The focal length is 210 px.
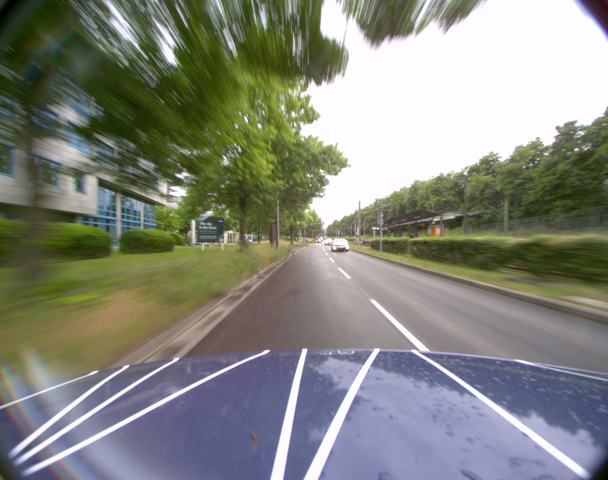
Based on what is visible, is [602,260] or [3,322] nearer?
[3,322]

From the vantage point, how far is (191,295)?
4.29 m

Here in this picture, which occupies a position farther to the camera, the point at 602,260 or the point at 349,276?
the point at 349,276

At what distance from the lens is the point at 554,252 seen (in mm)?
6093

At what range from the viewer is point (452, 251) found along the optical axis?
10.7m

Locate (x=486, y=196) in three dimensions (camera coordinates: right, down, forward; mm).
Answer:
(36293, -9215, 42718)

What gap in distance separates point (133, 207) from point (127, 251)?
15.2m

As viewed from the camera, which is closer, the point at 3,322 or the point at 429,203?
the point at 3,322

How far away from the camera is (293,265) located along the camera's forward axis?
540 inches

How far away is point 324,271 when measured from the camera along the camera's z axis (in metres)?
10.8

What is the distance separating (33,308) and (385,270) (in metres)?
10.5

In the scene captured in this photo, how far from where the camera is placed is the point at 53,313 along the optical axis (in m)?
2.40

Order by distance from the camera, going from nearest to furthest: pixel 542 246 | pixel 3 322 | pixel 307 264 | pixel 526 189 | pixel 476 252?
pixel 3 322 < pixel 542 246 < pixel 476 252 < pixel 307 264 < pixel 526 189

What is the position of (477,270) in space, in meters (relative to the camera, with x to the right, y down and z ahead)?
(7.07, 1.16, 8.74)

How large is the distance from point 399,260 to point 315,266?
515 cm

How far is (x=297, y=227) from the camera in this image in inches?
1768

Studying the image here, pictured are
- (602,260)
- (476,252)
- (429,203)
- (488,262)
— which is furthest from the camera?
(429,203)

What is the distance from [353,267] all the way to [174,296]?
29.5ft

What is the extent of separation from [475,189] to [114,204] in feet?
197

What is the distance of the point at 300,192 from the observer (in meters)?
11.3

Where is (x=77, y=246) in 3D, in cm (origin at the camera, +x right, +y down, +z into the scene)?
(-1201, 23, 1126)

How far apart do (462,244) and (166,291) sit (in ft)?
37.2

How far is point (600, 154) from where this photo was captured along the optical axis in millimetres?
26097
